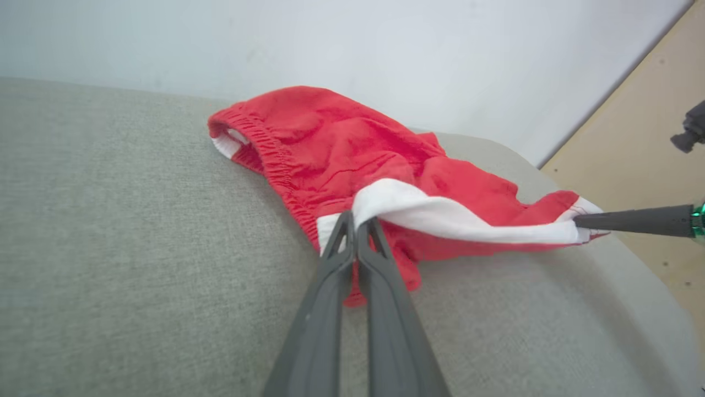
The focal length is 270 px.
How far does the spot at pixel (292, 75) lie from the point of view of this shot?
45.3 centimeters
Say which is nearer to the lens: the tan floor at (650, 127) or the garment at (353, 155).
the garment
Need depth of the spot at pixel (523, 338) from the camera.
17.2 centimeters
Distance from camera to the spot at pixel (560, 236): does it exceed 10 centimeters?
yes
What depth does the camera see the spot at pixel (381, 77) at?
53.3 centimeters
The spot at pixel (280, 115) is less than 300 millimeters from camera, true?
yes
